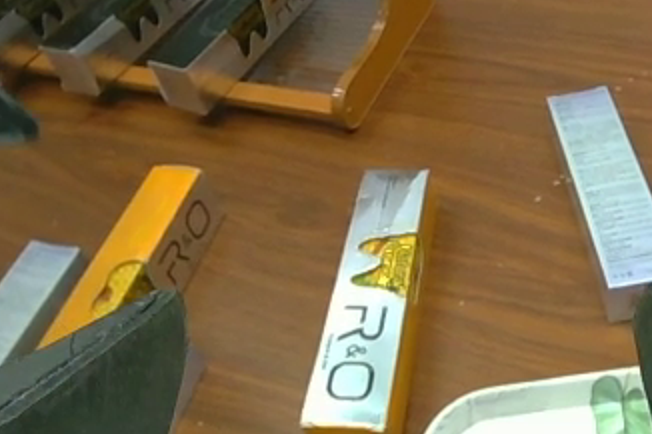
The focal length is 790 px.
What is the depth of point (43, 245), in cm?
55.1
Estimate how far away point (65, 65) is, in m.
0.666
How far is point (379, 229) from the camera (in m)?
0.500
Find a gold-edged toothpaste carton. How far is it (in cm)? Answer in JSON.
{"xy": [357, 393], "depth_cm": 42.7}
